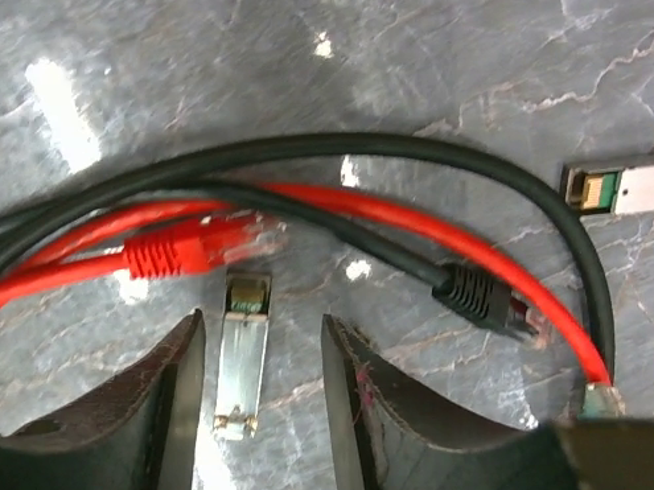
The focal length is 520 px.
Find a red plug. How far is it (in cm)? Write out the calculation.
Location: (197, 246)
Opposite edges: (124, 257), (282, 232)
Size in the image = √((282 - 124)² + (257 - 232)²) = 160 px
True size ≈ 4.2 cm
Depth = focal length × true size / size in the image = 520 × 4.2 / 160 = 13.7 cm
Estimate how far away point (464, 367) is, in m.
0.17
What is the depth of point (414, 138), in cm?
12.5
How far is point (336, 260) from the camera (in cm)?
15.1
